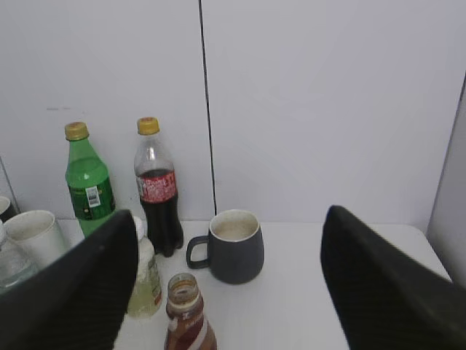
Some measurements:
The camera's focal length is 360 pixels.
Operator: If a background remover erased everything farther away than the nearer of the cup and the brown curvy plastic coffee bottle at (190, 332), would the cup be erased? Return JSON.
Robot: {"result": "yes"}
Operator: Would `dist(the brown curvy plastic coffee bottle at (190, 332)) > dist(the cup)` evaluate to true, with dist measured from the camera? Return JSON.
Robot: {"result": "no"}
